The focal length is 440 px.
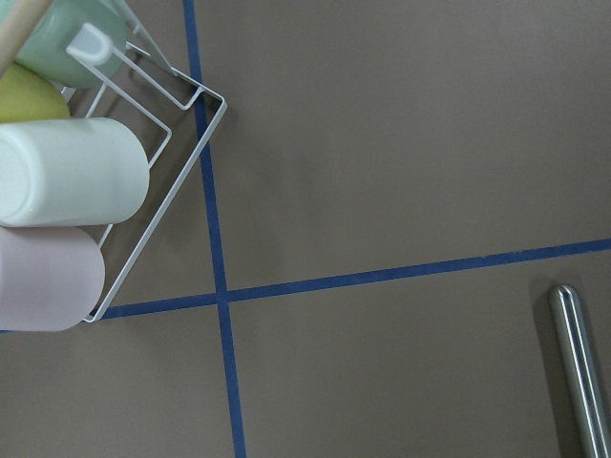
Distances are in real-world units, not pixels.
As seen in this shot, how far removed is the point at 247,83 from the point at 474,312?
0.29 metres

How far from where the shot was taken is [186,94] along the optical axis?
40.4 centimetres

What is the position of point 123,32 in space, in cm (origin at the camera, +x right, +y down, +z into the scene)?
(-12.7, -13.9, 30.9)

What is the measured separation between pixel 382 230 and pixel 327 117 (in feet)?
0.37

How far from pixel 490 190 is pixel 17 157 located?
358mm

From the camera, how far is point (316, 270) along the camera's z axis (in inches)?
15.63

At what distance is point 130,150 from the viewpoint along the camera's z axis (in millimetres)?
297

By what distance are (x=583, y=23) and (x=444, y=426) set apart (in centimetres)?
38.7

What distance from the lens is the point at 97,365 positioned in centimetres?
39.5

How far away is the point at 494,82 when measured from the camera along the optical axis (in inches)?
15.90

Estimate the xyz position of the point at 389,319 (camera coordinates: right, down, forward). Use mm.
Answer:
(74, 78, 394)

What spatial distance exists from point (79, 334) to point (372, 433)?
27.4 cm

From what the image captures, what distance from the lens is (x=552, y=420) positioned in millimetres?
387

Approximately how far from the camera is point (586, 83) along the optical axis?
403 mm

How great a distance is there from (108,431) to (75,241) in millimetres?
198

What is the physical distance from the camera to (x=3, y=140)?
9.31 inches

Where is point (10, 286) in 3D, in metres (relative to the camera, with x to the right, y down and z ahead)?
(-0.162, 0.030, 0.243)

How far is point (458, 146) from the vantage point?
40.1 centimetres
